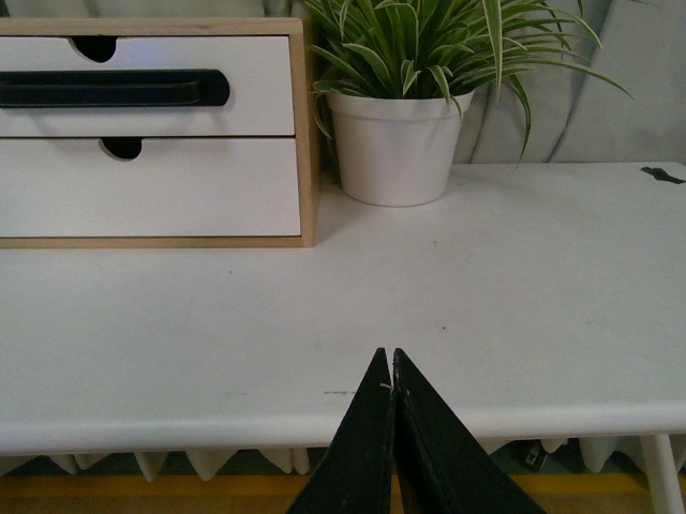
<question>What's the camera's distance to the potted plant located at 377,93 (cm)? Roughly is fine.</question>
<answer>roughly 48 cm</answer>
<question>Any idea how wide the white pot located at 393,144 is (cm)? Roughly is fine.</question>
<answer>roughly 14 cm</answer>
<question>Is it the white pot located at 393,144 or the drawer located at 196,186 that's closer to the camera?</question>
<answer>the drawer</answer>
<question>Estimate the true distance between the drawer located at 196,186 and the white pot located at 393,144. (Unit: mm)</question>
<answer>roughly 220 mm</answer>
